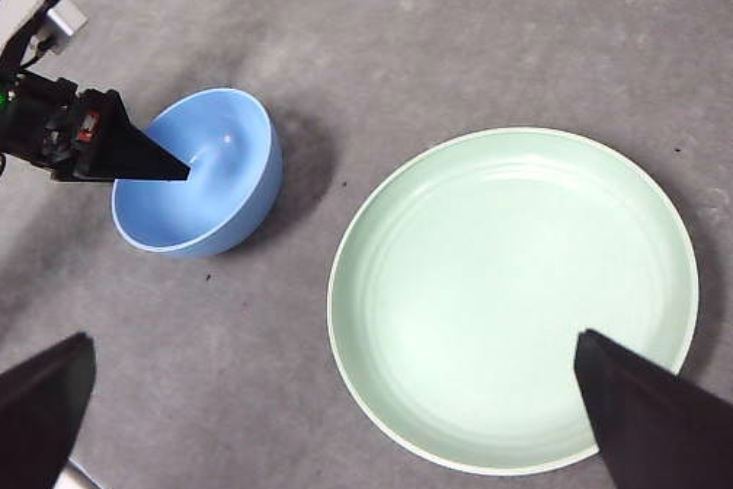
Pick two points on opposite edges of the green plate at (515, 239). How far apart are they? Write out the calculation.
Real span: about 19.6 cm
Edge pixels: (379, 427), (639, 167)
Span in pixels = sqrt((639 - 379)^2 + (427 - 167)^2) = 368 px
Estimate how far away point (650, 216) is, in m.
0.346
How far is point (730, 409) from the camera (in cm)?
9.0
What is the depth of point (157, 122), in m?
0.500
